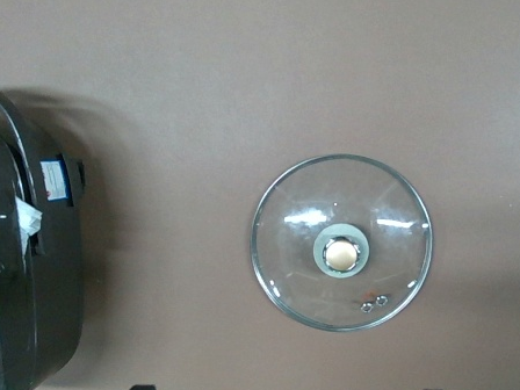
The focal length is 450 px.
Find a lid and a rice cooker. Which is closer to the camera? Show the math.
Lid: pixel (341, 245), depth ≈ 54.7 cm
Rice cooker: pixel (1, 274), depth ≈ 45.2 cm
Compare the depths: 45.2 < 54.7
Closer: rice cooker
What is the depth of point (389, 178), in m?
0.583
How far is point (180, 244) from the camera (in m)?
0.612
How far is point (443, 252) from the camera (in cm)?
59.9
